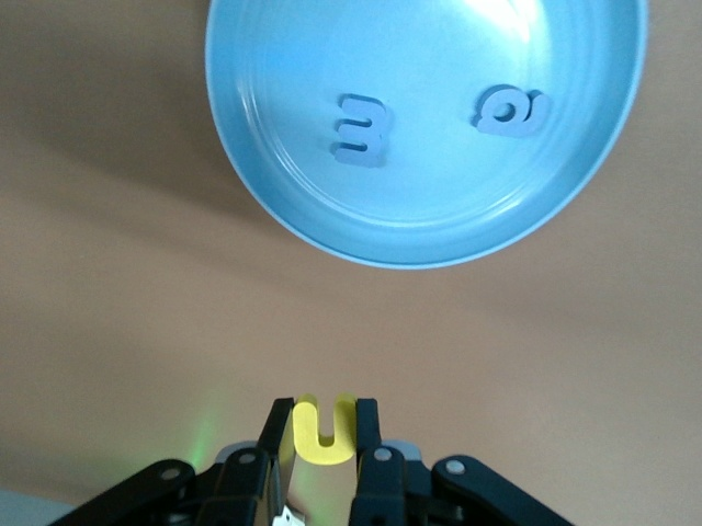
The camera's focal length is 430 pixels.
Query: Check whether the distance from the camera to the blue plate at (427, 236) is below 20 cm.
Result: Nope
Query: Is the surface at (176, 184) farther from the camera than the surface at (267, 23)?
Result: Yep
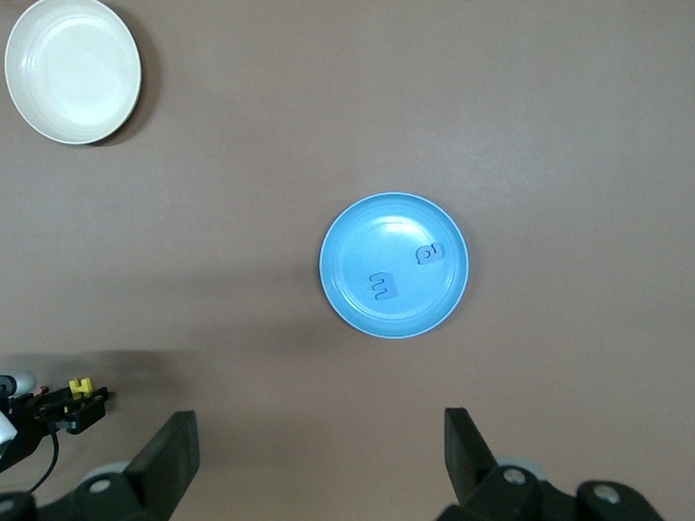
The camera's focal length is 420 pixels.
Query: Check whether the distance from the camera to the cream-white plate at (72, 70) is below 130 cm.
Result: Yep
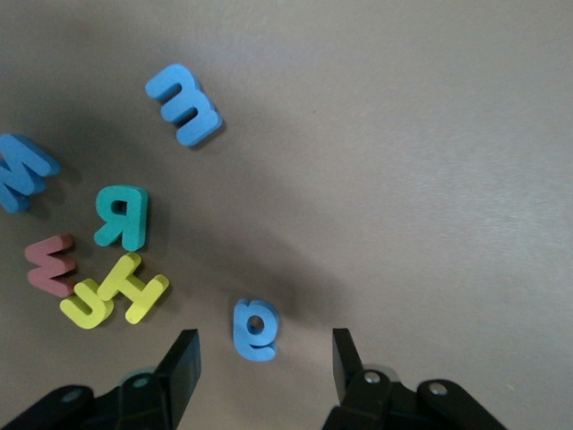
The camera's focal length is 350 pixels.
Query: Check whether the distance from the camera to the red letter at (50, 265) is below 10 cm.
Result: Nope
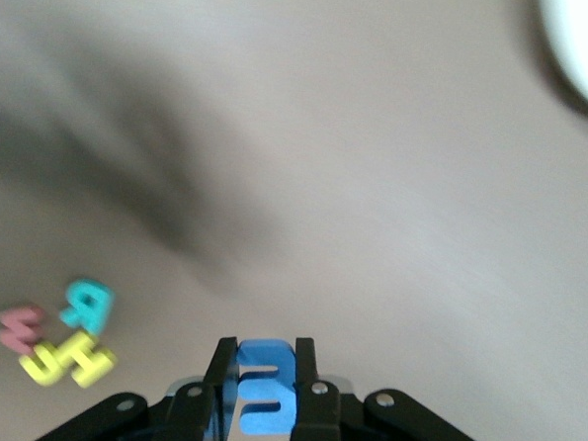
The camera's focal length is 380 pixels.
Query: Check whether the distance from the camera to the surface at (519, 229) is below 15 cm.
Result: Nope
